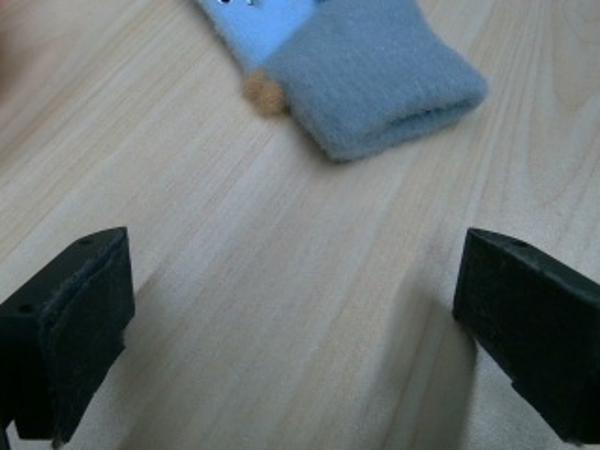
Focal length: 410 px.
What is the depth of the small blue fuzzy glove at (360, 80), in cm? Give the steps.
True size ≈ 7.2 cm
Edge pixels: (248, 80), (482, 80)
Size in pixels = 482 - 248 = 234 px
Depth = focal length * true size / size in pixels = 410 * 7.2 / 234 = 12.6 cm
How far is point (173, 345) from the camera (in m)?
0.100
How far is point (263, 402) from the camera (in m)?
0.094
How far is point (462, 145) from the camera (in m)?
0.128
